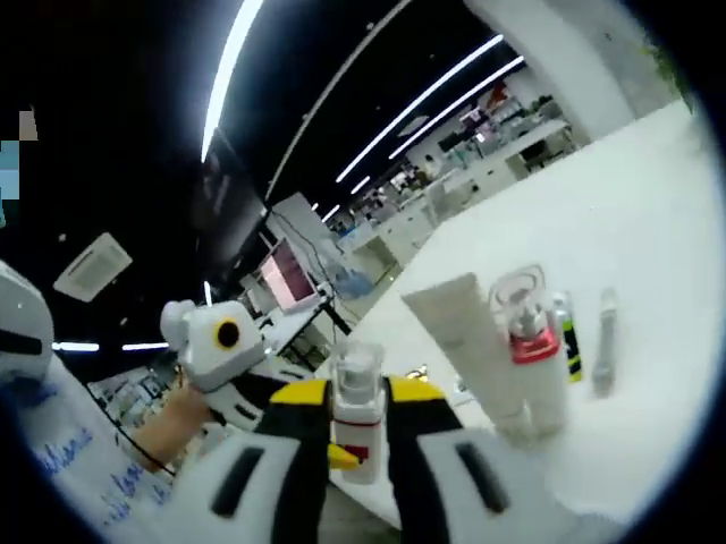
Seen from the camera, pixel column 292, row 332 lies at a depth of 26.6 in.
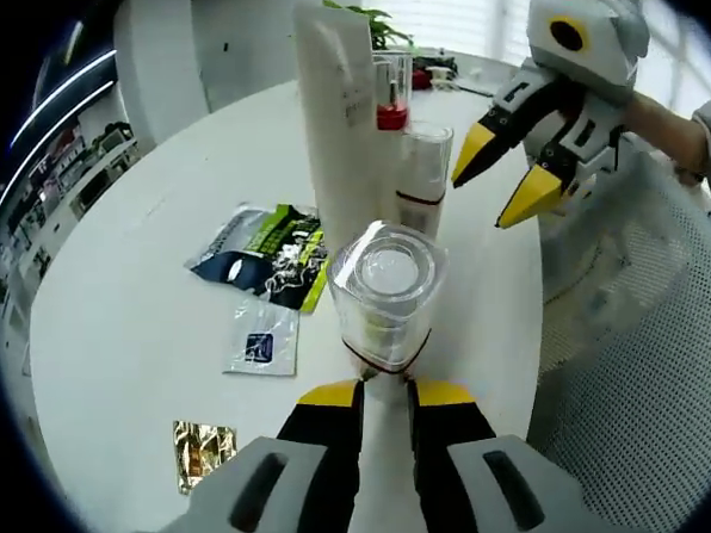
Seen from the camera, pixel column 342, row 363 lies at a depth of 6.6 in.
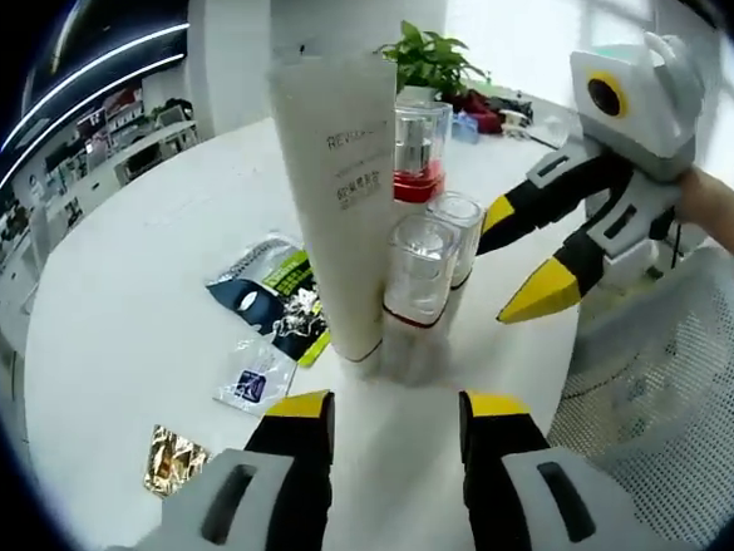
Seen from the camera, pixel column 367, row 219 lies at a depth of 4.0 in.
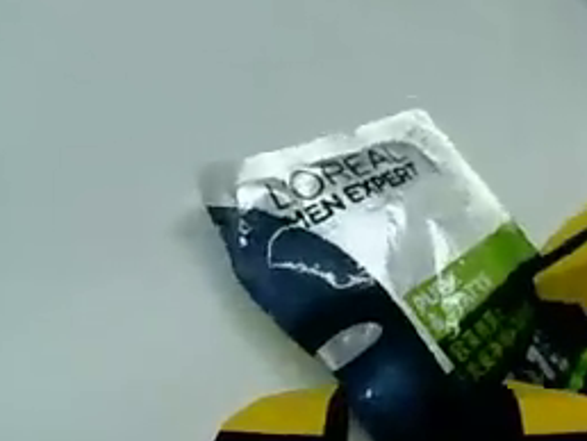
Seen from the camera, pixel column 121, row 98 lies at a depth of 6.4 in.
